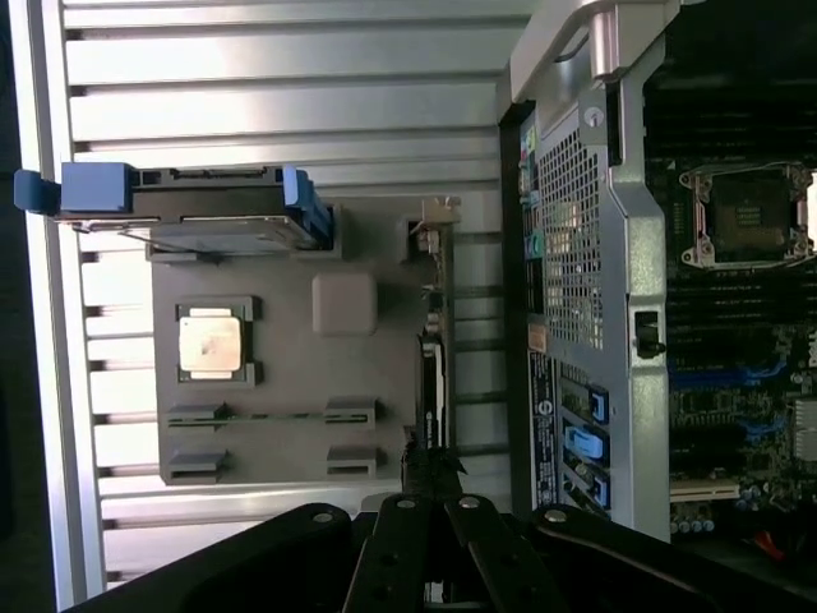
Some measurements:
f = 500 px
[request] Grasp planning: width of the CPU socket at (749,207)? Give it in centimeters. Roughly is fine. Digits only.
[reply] 8
